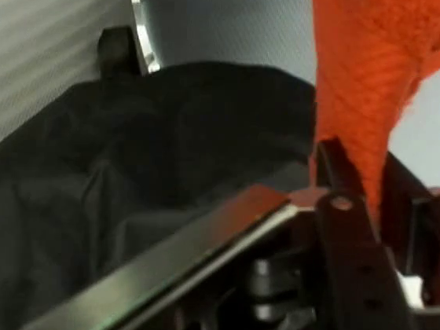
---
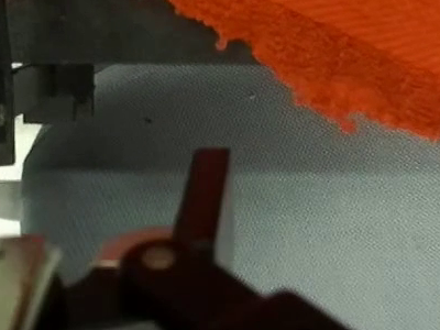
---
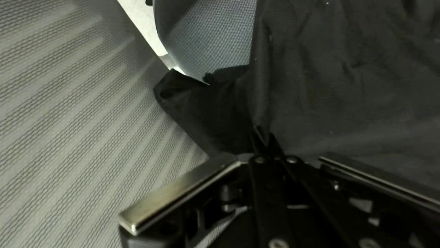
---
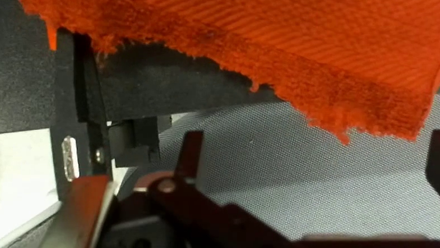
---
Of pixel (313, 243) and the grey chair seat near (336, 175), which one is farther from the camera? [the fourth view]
the grey chair seat near (336, 175)
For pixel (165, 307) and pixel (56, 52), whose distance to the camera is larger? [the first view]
pixel (56, 52)
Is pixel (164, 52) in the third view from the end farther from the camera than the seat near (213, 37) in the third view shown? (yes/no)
no
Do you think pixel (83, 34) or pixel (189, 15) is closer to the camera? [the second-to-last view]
pixel (83, 34)
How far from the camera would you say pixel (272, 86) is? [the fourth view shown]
around 21.4 cm
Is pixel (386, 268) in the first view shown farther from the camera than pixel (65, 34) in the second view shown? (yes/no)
no
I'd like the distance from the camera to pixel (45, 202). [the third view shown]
around 18.2 cm
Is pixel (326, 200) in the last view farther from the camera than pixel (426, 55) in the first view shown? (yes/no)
yes
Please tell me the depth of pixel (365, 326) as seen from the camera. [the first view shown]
around 8.3 cm
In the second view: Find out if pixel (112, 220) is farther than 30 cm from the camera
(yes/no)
yes
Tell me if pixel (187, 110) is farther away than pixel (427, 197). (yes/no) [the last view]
no
